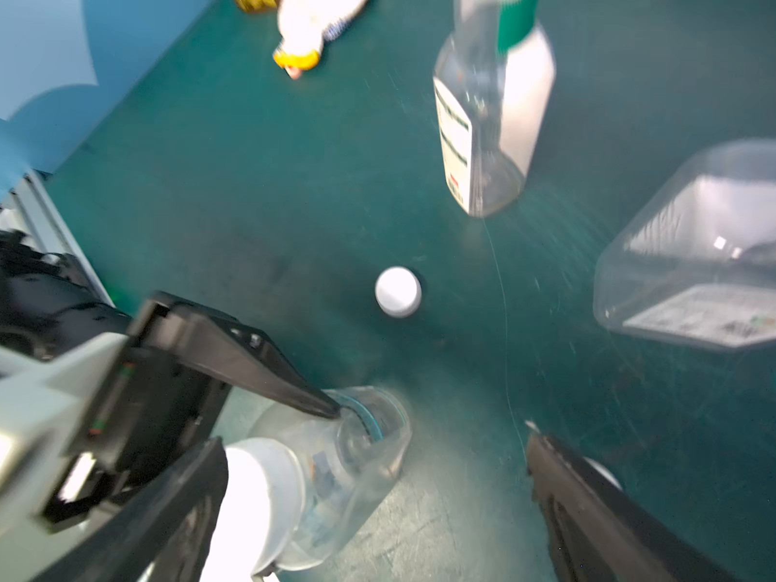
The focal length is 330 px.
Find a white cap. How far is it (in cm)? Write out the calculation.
Pixel: (398, 292)
Edge pixels: (375, 292), (421, 292)
Apparent span = 421 - 375 = 46 px
Actual span ~ 4.2 cm
Depth = focal length * actual span / apparent span = 330 * 4.2 / 46 = 30.1 cm
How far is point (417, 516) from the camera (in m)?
0.24
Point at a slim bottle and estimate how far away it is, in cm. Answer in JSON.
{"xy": [495, 65], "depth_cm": 18.4}
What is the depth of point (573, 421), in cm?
23.6
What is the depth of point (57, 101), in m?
0.49
